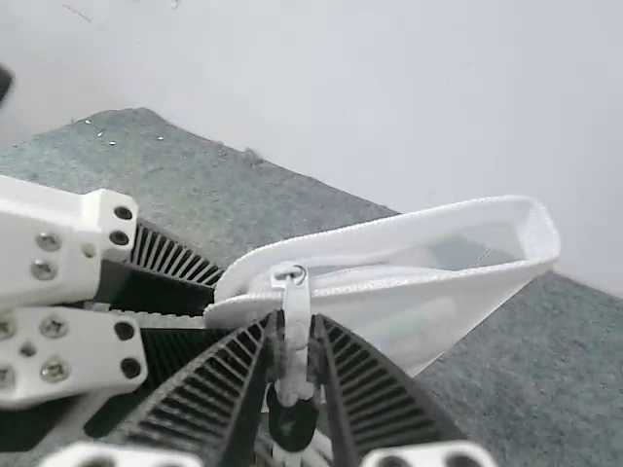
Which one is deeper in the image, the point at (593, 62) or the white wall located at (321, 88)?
The white wall located at (321, 88) is the more distant one.
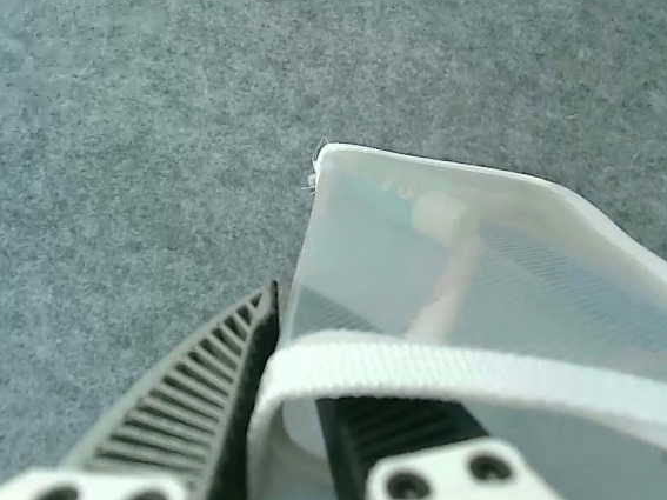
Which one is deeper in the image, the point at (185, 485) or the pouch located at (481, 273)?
The pouch located at (481, 273) is the more distant one.
